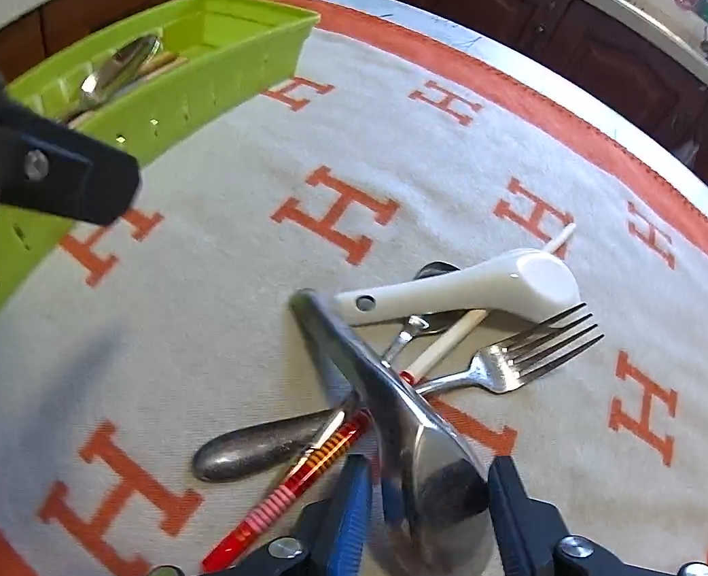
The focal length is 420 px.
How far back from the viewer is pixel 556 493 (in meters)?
0.128

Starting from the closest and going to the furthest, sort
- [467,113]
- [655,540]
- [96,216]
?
[96,216] < [655,540] < [467,113]

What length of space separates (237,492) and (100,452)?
0.051 m

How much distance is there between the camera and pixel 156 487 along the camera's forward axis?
11.1cm

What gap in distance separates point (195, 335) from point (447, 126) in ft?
0.644

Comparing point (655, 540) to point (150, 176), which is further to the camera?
point (150, 176)

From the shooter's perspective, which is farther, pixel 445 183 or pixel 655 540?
pixel 445 183

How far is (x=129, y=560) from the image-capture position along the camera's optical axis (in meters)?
0.096

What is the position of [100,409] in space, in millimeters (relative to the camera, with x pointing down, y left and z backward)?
(36, 90, -122)

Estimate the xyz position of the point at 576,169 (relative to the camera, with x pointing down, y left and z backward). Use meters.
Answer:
(-0.091, -0.152, -0.260)

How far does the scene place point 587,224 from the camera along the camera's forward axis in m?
0.224

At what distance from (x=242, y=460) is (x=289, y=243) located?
0.295ft

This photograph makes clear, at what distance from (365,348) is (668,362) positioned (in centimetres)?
16.9

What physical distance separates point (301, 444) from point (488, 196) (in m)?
0.161

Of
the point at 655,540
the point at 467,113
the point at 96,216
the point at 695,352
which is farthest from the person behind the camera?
the point at 467,113

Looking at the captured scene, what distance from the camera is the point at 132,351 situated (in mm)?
136

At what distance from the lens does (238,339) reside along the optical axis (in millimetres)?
146

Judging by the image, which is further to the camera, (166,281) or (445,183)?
(445,183)

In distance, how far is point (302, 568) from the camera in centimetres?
6.6

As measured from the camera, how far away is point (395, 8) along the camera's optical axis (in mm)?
410

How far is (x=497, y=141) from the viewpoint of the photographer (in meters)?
0.253

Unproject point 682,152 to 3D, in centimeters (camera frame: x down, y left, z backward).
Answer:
(-34.7, -69.3, -68.5)

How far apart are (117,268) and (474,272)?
14.6cm
